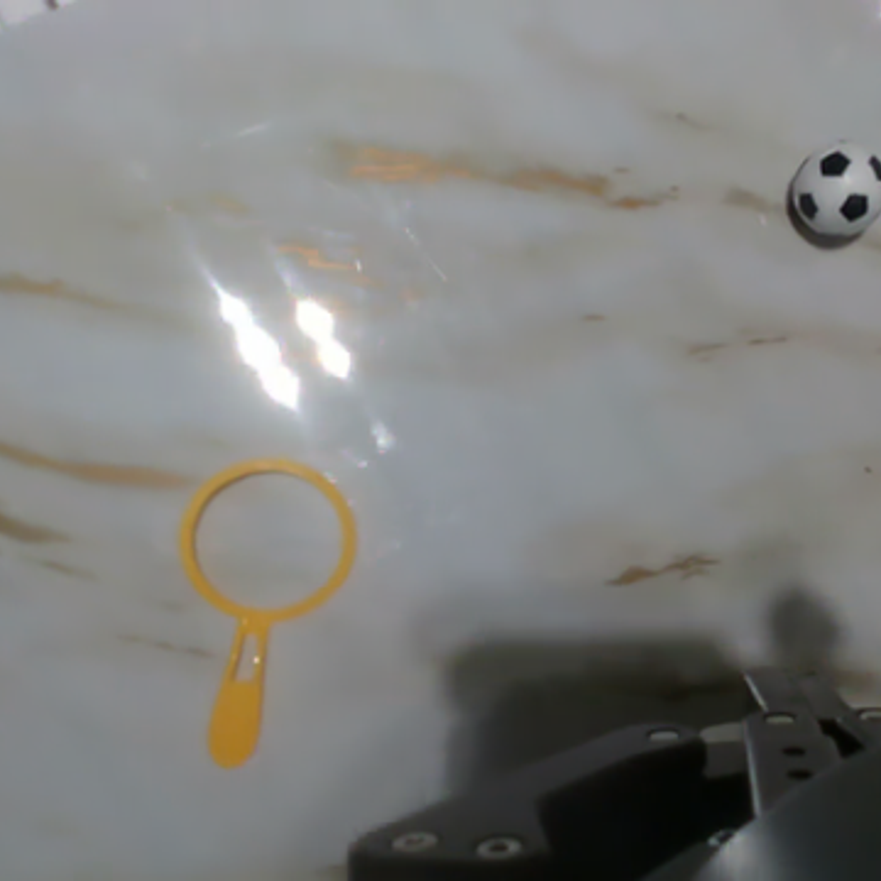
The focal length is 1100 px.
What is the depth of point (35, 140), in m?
0.389
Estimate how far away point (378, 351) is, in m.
0.412
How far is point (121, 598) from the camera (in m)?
0.393
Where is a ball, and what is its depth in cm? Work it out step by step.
Pixel: (840, 179)
Edge pixels: (805, 225), (876, 154)
Size in the image = √((876 − 805)² + (225 − 154)²) = 100 px
Actual size ≈ 3.6 cm
Distance = focal length × actual size ÷ size in the image = 1100 × 3.6 ÷ 100 = 39.6 cm
